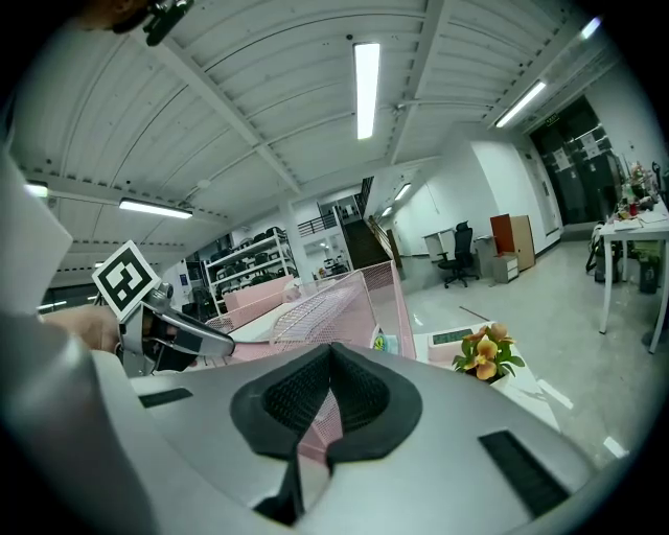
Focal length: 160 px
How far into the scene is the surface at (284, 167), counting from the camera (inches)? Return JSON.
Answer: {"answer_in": 91.1}
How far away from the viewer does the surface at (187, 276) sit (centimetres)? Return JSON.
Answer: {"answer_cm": 488.9}
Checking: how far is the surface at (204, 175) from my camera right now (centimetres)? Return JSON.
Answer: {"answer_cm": 175.8}
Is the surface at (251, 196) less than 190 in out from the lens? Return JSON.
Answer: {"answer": true}
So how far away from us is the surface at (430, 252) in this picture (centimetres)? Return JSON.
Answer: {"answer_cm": 366.0}
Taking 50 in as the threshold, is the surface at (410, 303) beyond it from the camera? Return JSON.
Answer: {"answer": true}
